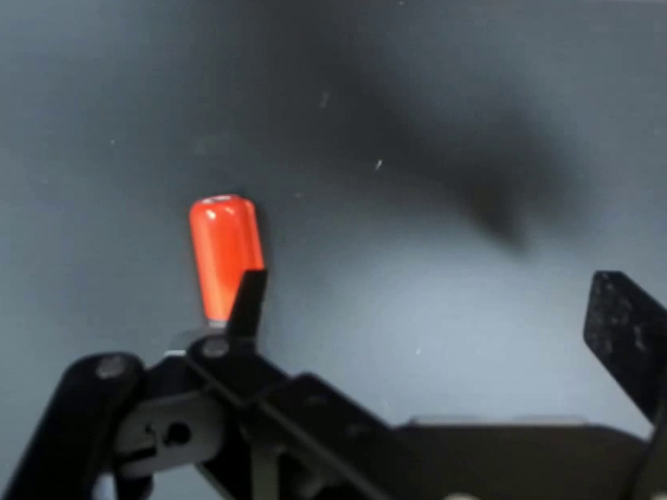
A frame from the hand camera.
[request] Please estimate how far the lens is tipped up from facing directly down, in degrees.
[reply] 16 degrees
